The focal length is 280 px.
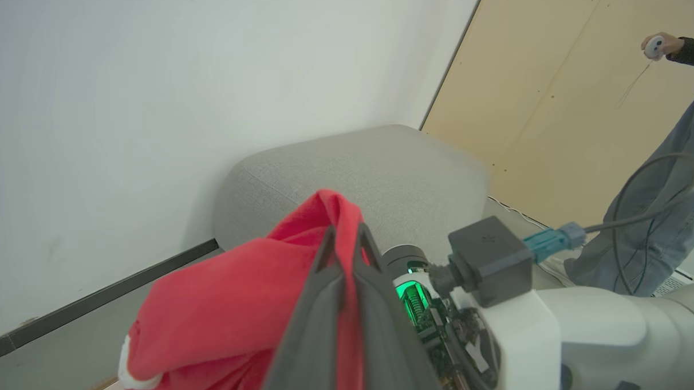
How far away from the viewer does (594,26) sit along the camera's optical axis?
4.204 ft

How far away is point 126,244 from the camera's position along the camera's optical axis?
1.866 feet

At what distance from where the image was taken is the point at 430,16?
111.9 cm

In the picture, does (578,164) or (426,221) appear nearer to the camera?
(426,221)

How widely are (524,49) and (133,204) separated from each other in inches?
71.52

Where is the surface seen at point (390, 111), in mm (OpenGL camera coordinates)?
(205, 393, -1320)

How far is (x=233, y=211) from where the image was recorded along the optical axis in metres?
0.612

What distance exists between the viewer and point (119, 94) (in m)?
0.414

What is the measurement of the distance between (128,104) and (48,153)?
0.410ft

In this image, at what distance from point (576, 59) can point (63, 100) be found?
192.0 centimetres

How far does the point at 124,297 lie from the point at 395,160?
2.447ft

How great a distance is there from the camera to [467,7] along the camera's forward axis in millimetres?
1415

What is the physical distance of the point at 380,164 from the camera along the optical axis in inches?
29.73

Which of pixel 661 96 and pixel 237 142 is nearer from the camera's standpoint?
pixel 237 142

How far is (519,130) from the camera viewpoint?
1574 mm

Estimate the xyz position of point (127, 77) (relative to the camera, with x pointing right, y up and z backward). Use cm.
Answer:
(-32.9, 17.6, -41.0)

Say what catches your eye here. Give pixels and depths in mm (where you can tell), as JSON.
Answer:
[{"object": "person", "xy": [667, 181]}, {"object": "seat", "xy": [358, 170], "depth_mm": 677}, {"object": "red fabric", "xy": [227, 307]}]

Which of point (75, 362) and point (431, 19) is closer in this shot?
point (75, 362)
